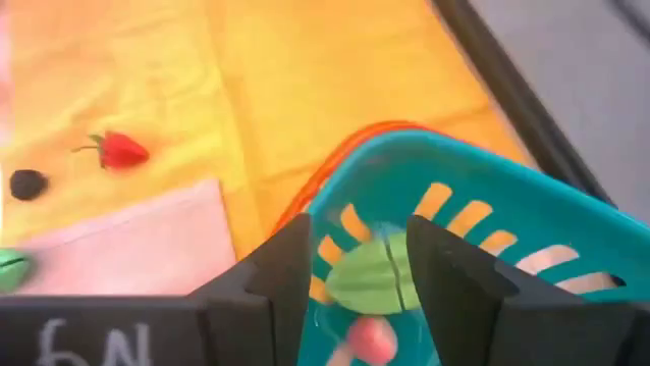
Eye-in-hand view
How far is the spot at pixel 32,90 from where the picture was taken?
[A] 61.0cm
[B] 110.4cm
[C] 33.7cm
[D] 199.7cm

C

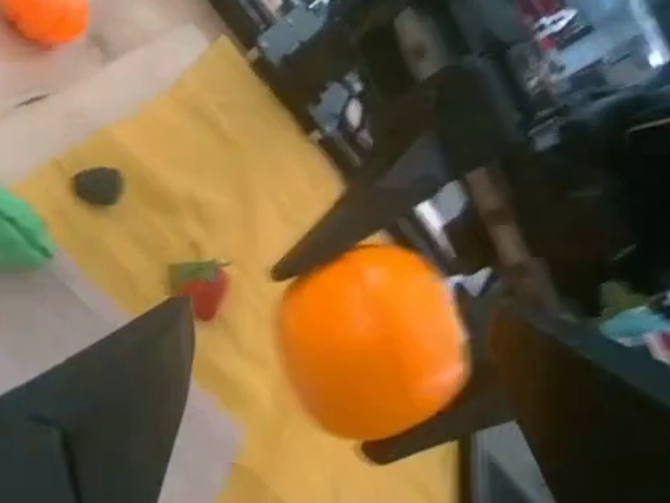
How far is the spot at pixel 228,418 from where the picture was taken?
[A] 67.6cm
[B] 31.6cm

B

